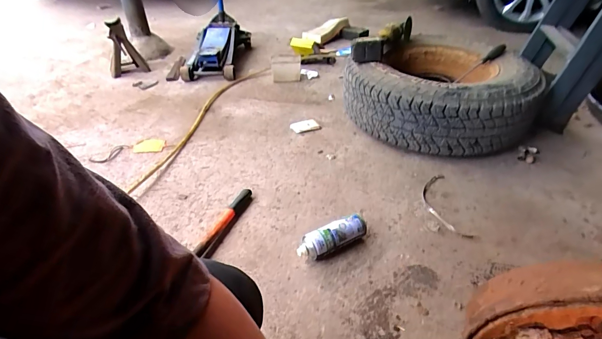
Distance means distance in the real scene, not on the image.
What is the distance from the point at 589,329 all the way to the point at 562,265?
0.083 m

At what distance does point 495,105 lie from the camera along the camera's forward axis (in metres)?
0.950

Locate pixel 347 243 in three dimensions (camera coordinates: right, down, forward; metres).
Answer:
(0.117, 0.183, 0.815)

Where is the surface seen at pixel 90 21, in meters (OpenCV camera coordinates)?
(-1.405, -0.989, 2.187)

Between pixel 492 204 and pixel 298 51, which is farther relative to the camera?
pixel 298 51

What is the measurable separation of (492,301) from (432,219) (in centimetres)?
41.8

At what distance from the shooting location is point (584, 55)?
1052 mm

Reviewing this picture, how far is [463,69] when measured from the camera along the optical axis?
1.294m

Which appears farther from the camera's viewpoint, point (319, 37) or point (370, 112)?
point (319, 37)

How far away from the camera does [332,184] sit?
102.7 centimetres

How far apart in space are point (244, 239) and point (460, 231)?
1.865 ft

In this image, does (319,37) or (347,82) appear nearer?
(347,82)

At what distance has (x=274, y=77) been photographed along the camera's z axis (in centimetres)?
163.9

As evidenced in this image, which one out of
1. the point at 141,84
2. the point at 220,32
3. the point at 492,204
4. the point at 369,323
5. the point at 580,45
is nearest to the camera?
the point at 369,323

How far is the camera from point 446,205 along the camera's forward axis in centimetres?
95.8

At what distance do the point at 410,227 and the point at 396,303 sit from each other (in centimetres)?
23.4

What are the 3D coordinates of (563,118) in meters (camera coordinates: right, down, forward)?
(0.941, -0.182, 1.177)

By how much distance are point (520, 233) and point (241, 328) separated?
2.865 ft

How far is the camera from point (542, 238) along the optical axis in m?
0.847

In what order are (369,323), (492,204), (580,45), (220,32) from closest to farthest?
(369,323), (492,204), (580,45), (220,32)

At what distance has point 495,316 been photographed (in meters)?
0.471

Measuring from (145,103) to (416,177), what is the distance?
3.899 feet

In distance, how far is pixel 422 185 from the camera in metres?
1.006
